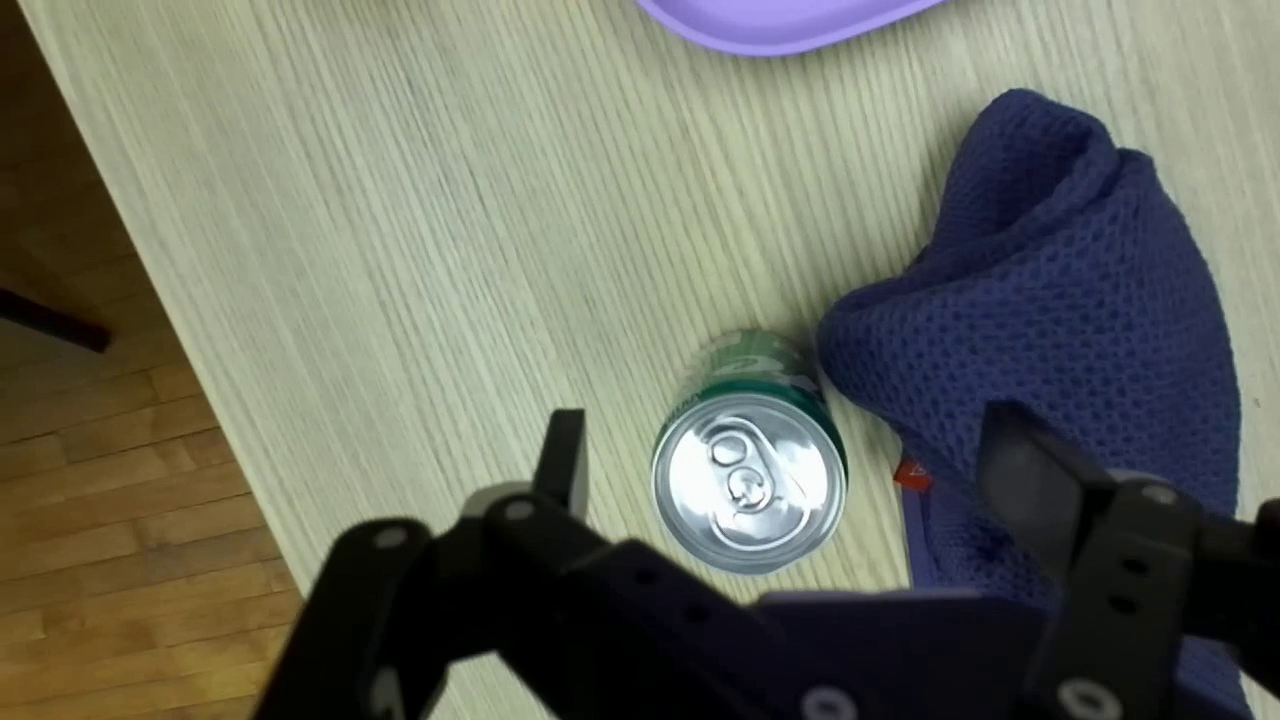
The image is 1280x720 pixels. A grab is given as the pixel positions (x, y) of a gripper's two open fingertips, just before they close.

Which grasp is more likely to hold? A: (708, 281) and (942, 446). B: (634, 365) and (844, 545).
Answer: B

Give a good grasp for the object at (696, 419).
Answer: [[630, 446], [870, 448]]

